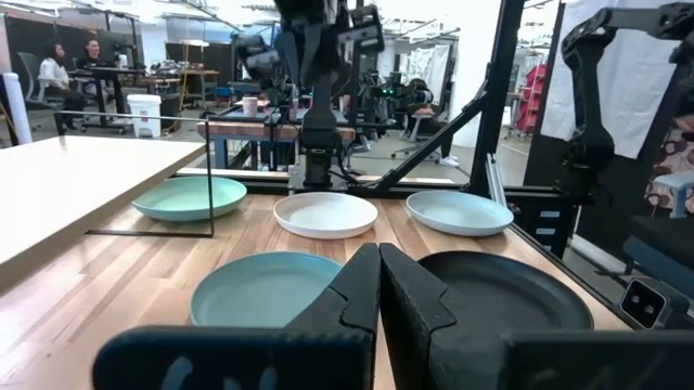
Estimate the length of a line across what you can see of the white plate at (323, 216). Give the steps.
Real size ≈ 18.1 cm
Opposite edges: (274, 216), (376, 216)
Size in the image = 376 - 274 = 102 px
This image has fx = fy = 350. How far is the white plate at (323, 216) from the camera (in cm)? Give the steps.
Distance = focal length × real size / size in the image = 350 × 18.1 / 102 = 62.1 cm
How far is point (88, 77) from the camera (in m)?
4.078
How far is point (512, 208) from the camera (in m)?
0.811
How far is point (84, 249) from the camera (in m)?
0.489
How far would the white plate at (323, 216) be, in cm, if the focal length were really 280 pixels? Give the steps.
Distance = focal length × real size / size in the image = 280 × 18.1 / 102 = 49.7 cm
